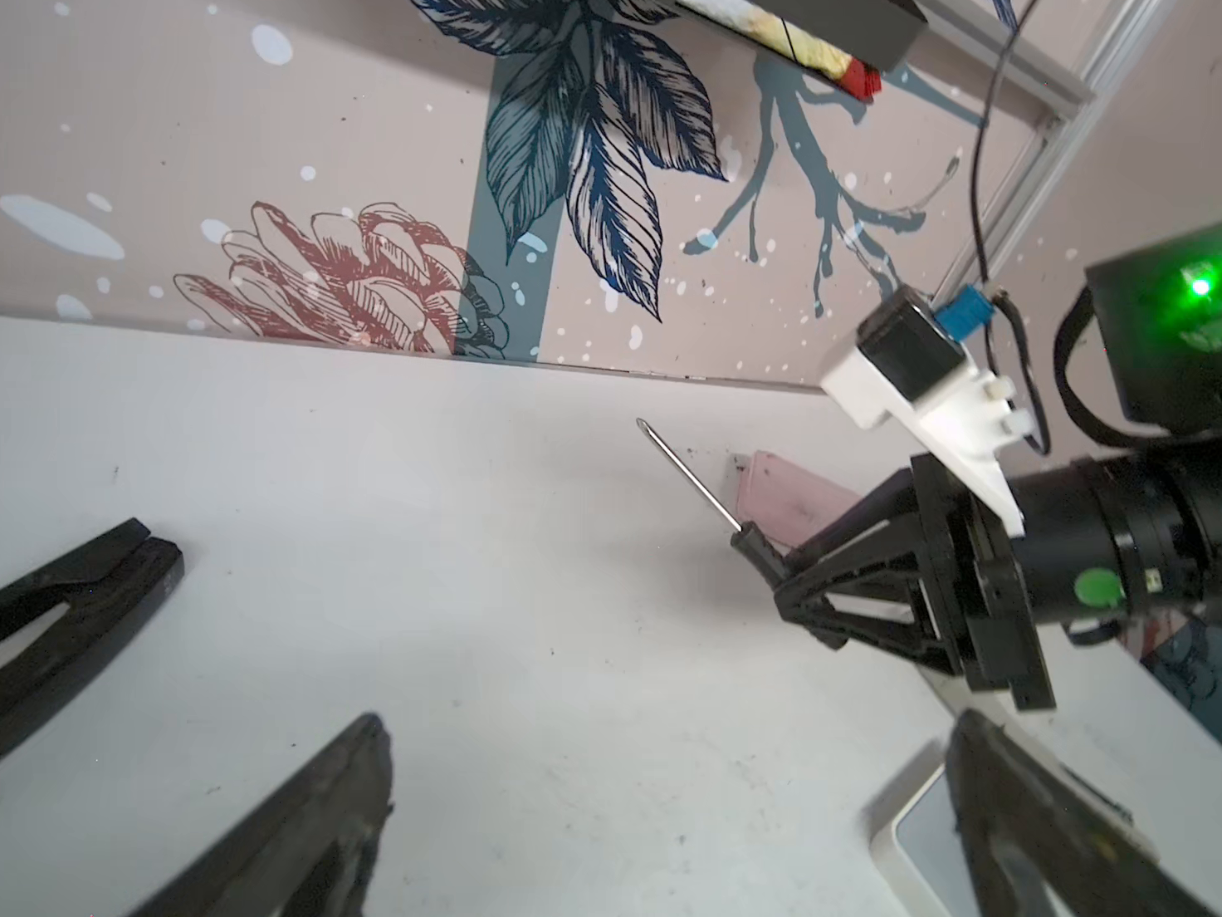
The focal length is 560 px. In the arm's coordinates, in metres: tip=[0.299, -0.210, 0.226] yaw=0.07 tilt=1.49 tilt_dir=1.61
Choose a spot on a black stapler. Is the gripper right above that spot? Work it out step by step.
Black stapler: at (1, 671)
Going straight down, the gripper lands: below the image
Error right in the image: about -0.208 m
Error up in the image: about 0.087 m
Image right, in the arm's axes = (cos(yaw), sin(yaw)) = (cos(0.07), sin(0.07)) = (0.998, 0.070)
Image up, in the arm's axes = (-sin(yaw), cos(yaw)) = (-0.070, 0.998)
Move = error right * image right + error up * image up = -0.208 * (0.998, 0.070) + 0.087 * (-0.070, 0.998) = (-0.214, 0.072) m
New position = tip + move = (0.299, -0.210) + (-0.214, 0.072) = (0.085, -0.138) m
Distance to move = sqrt((-0.214)^2 + 0.072^2) = 0.226 m
Lined up (within 0.02 m)? 0.226 >= 0.02, so no
